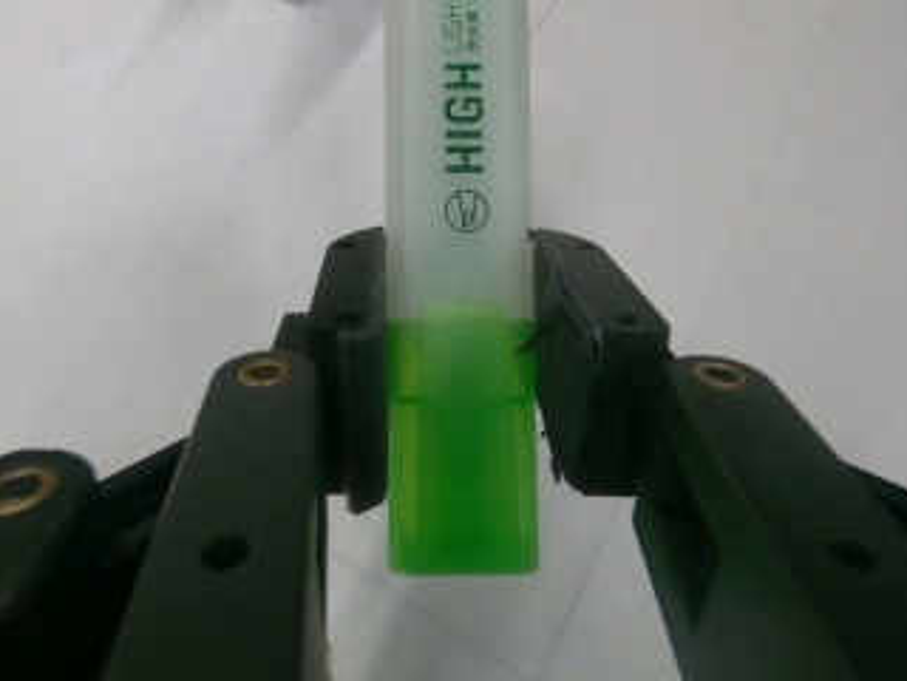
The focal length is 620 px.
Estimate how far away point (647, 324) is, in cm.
8.0
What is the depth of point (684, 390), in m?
0.075
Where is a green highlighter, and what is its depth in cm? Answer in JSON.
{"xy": [460, 285], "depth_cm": 9.0}
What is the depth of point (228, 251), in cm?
18.2
